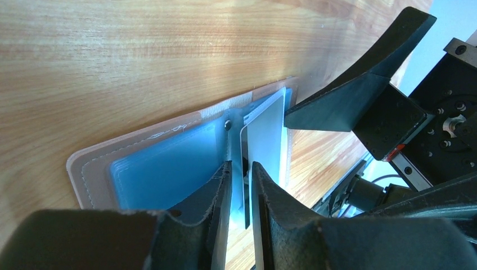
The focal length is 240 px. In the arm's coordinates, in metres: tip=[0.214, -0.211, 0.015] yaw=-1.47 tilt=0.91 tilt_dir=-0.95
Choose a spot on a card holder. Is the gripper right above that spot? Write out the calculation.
Card holder: pixel (138, 171)
Going straight down, the gripper lands at: (238, 165)
Offset right in the image ≈ -0.058 m
Offset up in the image ≈ 0.022 m (measured parallel to the ground, though from here the point appears below the landing spot)
Image right, in the arm's axes = (cos(yaw), sin(yaw)) = (cos(-1.47), sin(-1.47)) = (0.101, -0.995)
Image up, in the arm's axes = (-sin(yaw), cos(yaw)) = (0.995, 0.101)
Move = offset right · image right + offset up · image up = -0.058 · (0.101, -0.995) + 0.022 · (0.995, 0.101) = (0.016, 0.060) m
New position = tip + move = (0.214, -0.211) + (0.016, 0.060) = (0.230, -0.151) m
Distance to move = √(0.016² + 0.060²) = 0.062 m
Lined up (within 0.02 m)? 0.062 ≥ 0.02, so no
